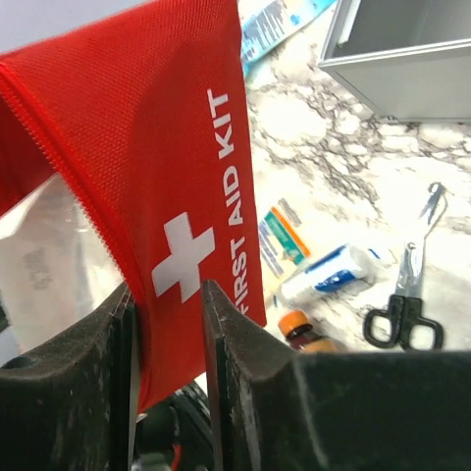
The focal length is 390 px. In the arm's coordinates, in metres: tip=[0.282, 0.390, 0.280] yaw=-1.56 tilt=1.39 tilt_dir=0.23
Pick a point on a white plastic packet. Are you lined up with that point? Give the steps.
White plastic packet: at (51, 267)
Spot straight below the gripper: (171, 288)
Error right in the image ~ -0.008 m
Error up in the image ~ 0.001 m
Image right, in the arm's axes = (cos(yaw), sin(yaw)) = (cos(-1.56), sin(-1.56)) = (0.011, -1.000)
Image up, in the arm's axes = (-sin(yaw), cos(yaw)) = (1.000, 0.011)
Move = error right * image right + error up * image up = -0.008 * (0.011, -1.000) + 0.001 * (1.000, 0.011) = (0.001, 0.008) m
Target = tip + move = (0.282, 0.390) + (0.001, 0.008) = (0.283, 0.398) m
Length of the move = sqrt(0.001**2 + 0.008**2) = 0.008 m
Lined up (within 0.02 m)? 0.008 < 0.02, so yes
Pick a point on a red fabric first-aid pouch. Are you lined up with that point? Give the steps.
Red fabric first-aid pouch: at (128, 105)
Spot straight below the gripper: (171, 288)
Error right in the image ~ 0.033 m (measured parallel to the ground, though from here the point appears left of the landing spot)
Error up in the image ~ 0.044 m
Image right, in the arm's axes = (cos(yaw), sin(yaw)) = (cos(-1.56), sin(-1.56)) = (0.011, -1.000)
Image up, in the arm's axes = (-sin(yaw), cos(yaw)) = (1.000, 0.011)
Move = error right * image right + error up * image up = 0.033 * (0.011, -1.000) + 0.044 * (1.000, 0.011) = (0.044, -0.033) m
Target = tip + move = (0.282, 0.390) + (0.044, -0.033) = (0.326, 0.357) m
Length of the move = sqrt(0.044**2 + (-0.033)**2) = 0.055 m
Lined up (within 0.02 m)? 0.055 >= 0.02, so no
